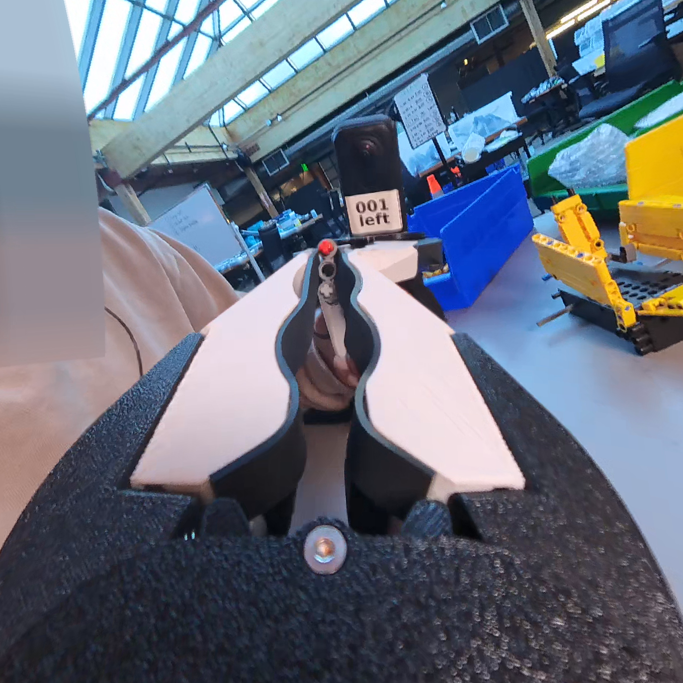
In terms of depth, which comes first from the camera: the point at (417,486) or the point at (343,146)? The point at (417,486)
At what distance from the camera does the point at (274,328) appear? ~3.7 inches
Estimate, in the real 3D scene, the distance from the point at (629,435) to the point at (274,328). ~9.1 inches
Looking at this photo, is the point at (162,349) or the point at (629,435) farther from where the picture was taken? The point at (162,349)
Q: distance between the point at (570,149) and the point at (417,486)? ~20.5 inches
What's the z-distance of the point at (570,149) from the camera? ~17.7 inches
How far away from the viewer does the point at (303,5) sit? ~166.1 inches
